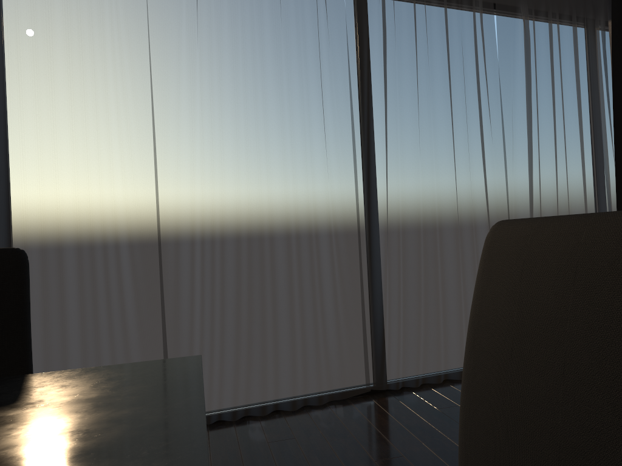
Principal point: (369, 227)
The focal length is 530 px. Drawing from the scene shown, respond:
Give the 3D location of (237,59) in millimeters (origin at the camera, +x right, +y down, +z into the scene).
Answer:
(-705, -900, 2860)

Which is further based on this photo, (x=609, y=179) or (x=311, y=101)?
(x=609, y=179)

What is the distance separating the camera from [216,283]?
2.81 meters

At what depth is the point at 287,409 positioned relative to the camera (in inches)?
116

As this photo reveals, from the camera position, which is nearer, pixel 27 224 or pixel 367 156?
pixel 27 224

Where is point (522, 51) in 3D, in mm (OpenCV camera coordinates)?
(1046, -1203, 3651)

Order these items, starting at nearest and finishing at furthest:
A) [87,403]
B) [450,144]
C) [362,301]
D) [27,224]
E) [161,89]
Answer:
1. [87,403]
2. [27,224]
3. [161,89]
4. [362,301]
5. [450,144]

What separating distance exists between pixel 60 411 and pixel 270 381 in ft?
7.75

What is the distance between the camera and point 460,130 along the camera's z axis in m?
3.48

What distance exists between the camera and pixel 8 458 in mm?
501

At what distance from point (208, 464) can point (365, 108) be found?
2913 millimetres

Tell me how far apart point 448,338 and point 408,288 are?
438mm

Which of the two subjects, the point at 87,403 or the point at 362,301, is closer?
the point at 87,403

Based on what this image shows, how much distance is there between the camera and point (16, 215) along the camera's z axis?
8.11ft

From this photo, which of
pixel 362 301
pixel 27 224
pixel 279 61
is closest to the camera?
pixel 27 224

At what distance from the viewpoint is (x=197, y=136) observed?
278cm

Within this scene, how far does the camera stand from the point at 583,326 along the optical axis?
21.5 inches

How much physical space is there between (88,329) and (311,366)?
1157mm

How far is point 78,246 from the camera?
2.59 m

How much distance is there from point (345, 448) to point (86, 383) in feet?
5.99

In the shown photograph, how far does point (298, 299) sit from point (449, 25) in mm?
2026

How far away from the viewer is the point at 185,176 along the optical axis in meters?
2.76

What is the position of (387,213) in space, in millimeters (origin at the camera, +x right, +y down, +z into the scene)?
(104, -82, 3173)
